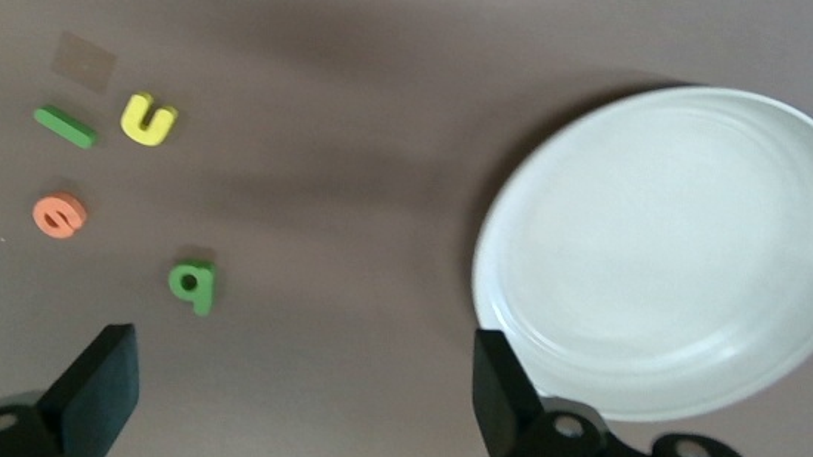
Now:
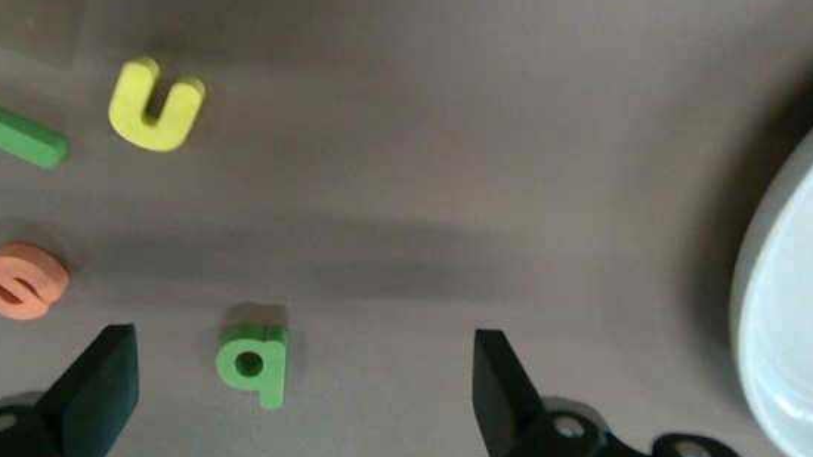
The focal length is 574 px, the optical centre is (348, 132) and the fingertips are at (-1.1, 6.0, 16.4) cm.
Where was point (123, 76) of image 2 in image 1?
[131, 102]
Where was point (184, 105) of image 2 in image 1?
[163, 121]
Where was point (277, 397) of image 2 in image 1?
[205, 308]
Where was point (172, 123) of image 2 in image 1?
[156, 130]
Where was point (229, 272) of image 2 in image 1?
[183, 223]
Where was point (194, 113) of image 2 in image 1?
[169, 126]
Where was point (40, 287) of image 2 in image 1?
[70, 219]
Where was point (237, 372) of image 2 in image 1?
[181, 286]
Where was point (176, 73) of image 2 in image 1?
[161, 102]
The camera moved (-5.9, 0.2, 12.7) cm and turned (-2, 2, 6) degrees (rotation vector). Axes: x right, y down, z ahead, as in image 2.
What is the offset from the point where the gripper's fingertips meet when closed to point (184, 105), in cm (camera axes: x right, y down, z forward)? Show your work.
Match in image 1: (163, 121)
Lens distortion: small
Corrected for the turn = (163, 121) rotated by (2, -2, -6) degrees = (139, 121)
Shift in x = 139 − 184 = -45 px
Pixels from centre = 139 − 348 = -209 px
Depth = (focal length × move right − pixels from centre × move ahead) ÷ shift = (574 × (-5.9) − (-209) × 12.7) ÷ (-45) = (-3386.6 − (-2654.3)) ÷ (-45) = -732.3 ÷ (-45) = 16.3 cm
Right of the camera = (x − centre x) × depth ÷ focal length = (184 − 348) × 16.3 ÷ 574 = -4.7 cm
Down from the camera = (y − centre y) × depth ÷ focal length = (105 − 132) × 16.3 ÷ 574 = -0.8 cm
Offset = (right, down, depth) − fingertips = (-4.7, -0.8, 16.3) − (-1.1, 6.0, 16.4) = (-3.6, -6.8, -0.1) cm
If I closed now, would that point be between the fingertips? no
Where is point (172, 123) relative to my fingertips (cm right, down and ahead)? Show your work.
Match in image 1: (156, 130)
Lens distortion: small
Corrected for the turn = (156, 130) rotated by (2, -2, -6) degrees = (133, 131)
Shift in x = 133 − 172 = -39 px
Pixels from centre = 133 − 348 = -215 px
Depth = (focal length × move right − pixels from centre × move ahead) ÷ shift = (574 × (-5.9) − (-215) × 12.7) ÷ (-39) = (-3386.6 − (-2730.5)) ÷ (-39) = -656.1 ÷ (-39) = 16.8 cm
Right of the camera = (x − centre x) × depth ÷ focal length = (172 − 348) × 16.8 ÷ 574 = -5.2 cm
Down from the camera = (y − centre y) × depth ÷ focal length = (123 − 132) × 16.8 ÷ 574 = -0.3 cm
Offset = (right, down, depth) − fingertips = (-5.2, -0.3, 16.8) − (-1.1, 6.0, 16.4) = (-4.1, -6.3, 0.4) cm
If I closed now, would that point be between the fingertips? no
